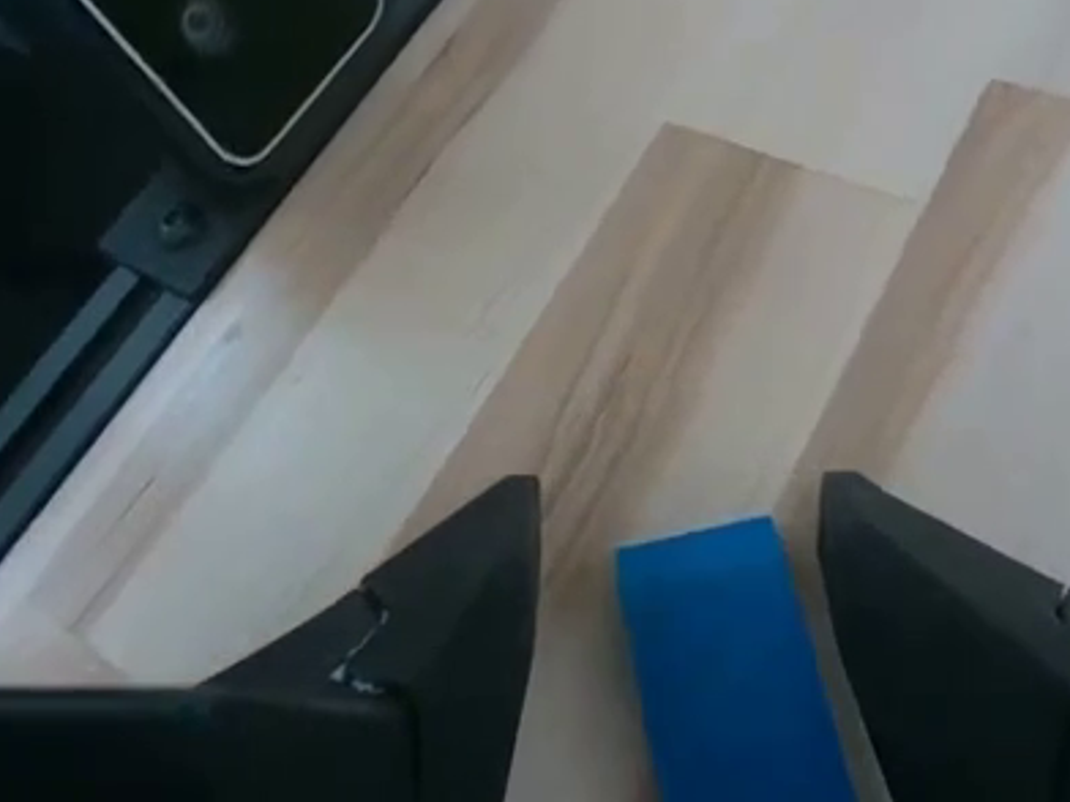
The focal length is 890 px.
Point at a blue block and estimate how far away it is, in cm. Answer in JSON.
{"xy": [735, 699], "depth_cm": 7.6}
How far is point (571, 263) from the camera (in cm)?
9.1
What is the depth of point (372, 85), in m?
0.114
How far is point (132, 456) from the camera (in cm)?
9.3
